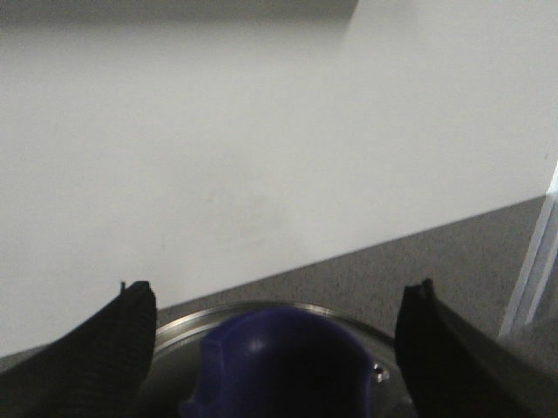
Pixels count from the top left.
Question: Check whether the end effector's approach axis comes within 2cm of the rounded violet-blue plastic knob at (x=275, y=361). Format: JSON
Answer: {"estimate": false}

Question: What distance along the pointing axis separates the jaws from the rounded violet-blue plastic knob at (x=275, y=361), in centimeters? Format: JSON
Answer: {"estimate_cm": 1.7}

